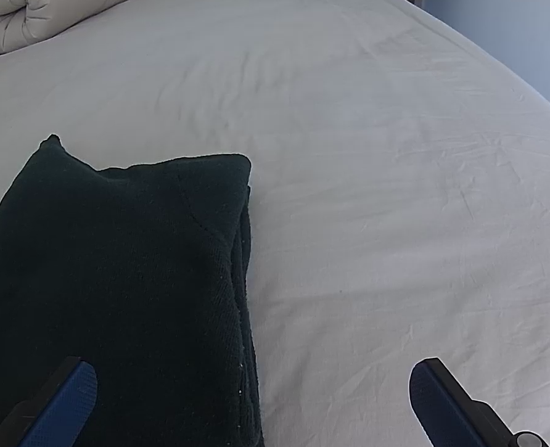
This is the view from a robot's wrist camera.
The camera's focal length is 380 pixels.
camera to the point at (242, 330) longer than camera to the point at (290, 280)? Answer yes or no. No.
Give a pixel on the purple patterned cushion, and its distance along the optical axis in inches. I can't see the purple patterned cushion here.
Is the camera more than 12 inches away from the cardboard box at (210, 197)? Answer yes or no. I don't see any cardboard box in this image.
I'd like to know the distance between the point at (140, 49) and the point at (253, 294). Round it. Estimated: 24 inches.
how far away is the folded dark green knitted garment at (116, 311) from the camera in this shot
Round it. The folded dark green knitted garment at (116, 311) sits about 9 inches away.
